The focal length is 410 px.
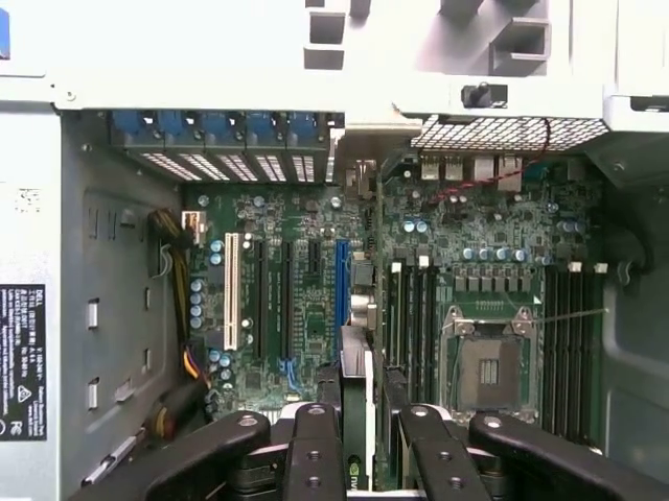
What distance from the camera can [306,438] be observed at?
0.300 feet

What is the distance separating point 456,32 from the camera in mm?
332

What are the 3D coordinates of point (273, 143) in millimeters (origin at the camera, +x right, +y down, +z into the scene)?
(-30, -56, 206)

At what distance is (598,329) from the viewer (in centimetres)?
32.2

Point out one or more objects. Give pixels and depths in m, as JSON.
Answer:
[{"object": "gpu", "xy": [355, 382], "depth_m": 0.137}, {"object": "green motherboard", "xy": [314, 304], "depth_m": 0.314}, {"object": "open computer case", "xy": [105, 313], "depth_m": 0.204}]

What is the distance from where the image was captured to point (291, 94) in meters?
0.164

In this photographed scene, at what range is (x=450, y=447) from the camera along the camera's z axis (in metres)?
0.087

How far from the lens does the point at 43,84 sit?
163mm

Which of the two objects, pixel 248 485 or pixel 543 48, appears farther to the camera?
pixel 543 48

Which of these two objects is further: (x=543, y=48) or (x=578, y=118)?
(x=543, y=48)

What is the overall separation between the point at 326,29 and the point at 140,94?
188mm

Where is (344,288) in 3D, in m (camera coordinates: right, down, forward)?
(0.008, 0.024, 0.305)

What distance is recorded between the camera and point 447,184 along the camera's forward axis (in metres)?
0.315

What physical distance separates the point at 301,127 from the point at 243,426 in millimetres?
143

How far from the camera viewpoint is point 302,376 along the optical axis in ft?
1.030

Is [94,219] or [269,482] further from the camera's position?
[94,219]

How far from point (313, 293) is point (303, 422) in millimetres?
214
